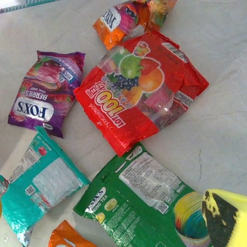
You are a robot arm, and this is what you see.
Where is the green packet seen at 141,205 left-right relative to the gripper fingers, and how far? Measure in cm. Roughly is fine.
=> 5 centimetres to the right
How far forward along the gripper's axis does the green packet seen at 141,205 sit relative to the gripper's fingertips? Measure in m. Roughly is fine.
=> 0.11 metres
